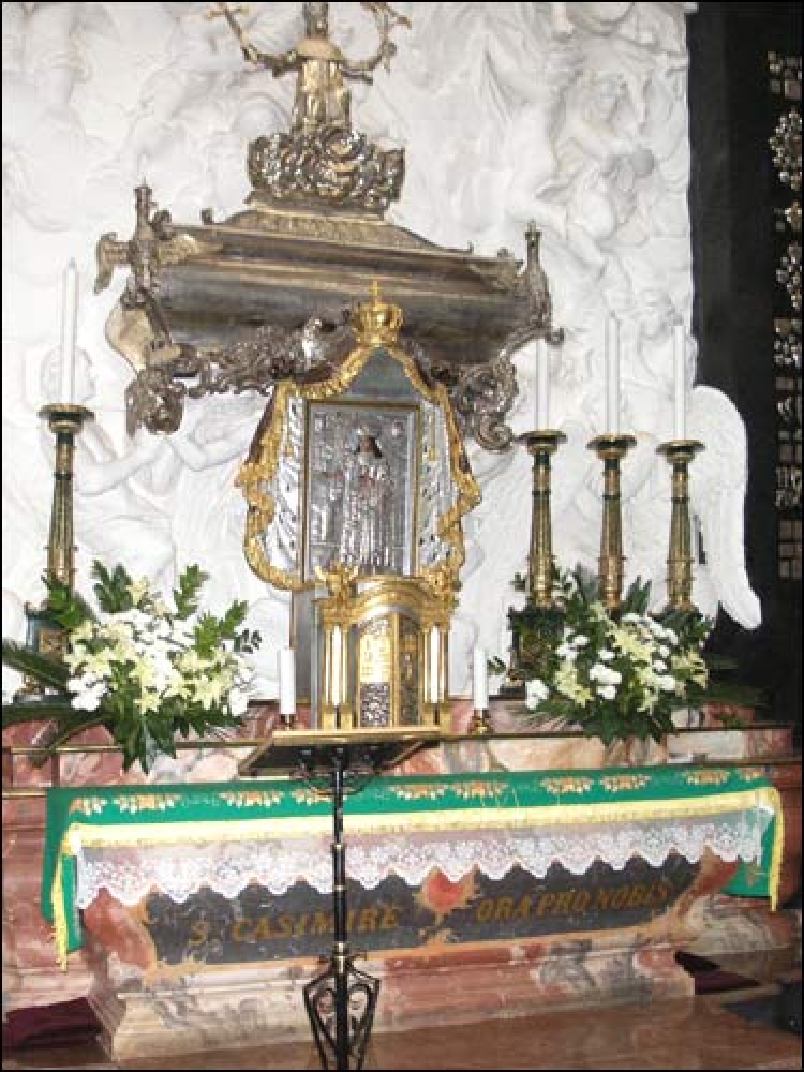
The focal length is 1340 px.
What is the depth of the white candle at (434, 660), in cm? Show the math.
Opposite edges: (435, 625), (434, 705)
Actual size ≈ 31.8 cm
Apparent size = √((435 - 434)² + (705 - 625)²) = 80 px
Depth = focal length × actual size / apparent size = 1340 × 31.8 / 80 = 532.6 cm
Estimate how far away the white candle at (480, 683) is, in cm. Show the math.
Opposite edges: (480, 647), (480, 712)
Actual size ≈ 25.4 cm
Apparent size = 712 - 647 = 65 px
Depth = focal length × actual size / apparent size = 1340 × 25.4 / 65 = 523.6 cm
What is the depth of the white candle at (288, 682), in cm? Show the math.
Opposite edges: (287, 647), (288, 717)
Actual size ≈ 22.6 cm
Apparent size = √((288 - 287)² + (717 - 647)²) = 70 px
Depth = focal length × actual size / apparent size = 1340 × 22.6 / 70 = 432.6 cm
